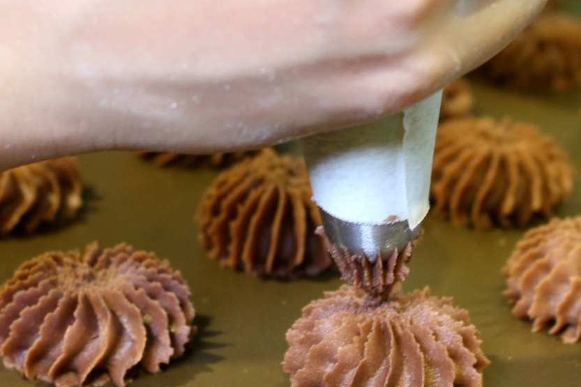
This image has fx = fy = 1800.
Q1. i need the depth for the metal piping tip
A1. Depth: 0.363 m.

